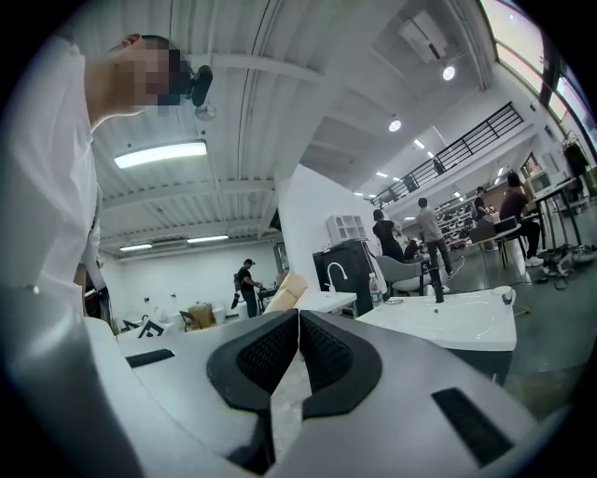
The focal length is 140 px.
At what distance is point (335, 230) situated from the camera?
3.078m

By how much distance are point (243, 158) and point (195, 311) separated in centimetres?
414.6

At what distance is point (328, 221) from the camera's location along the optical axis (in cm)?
321.9

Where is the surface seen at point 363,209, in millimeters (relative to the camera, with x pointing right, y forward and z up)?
(1820, 3789, 874)

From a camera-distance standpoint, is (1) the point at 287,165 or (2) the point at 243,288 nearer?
(1) the point at 287,165

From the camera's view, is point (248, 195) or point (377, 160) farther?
point (377, 160)

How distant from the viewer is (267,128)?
4.847 feet

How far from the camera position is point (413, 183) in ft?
15.252

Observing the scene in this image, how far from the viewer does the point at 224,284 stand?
13.860 ft

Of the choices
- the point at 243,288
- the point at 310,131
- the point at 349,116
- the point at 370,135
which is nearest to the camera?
the point at 310,131

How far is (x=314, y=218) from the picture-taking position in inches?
120.35

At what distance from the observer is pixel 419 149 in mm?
3981

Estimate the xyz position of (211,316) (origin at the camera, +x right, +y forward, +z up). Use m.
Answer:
(-2.713, 3.632, -2.332)

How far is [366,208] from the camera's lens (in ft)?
12.717

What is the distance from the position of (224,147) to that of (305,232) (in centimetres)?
164.8

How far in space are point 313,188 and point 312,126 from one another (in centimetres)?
196.1

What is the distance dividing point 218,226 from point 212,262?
151.4 centimetres
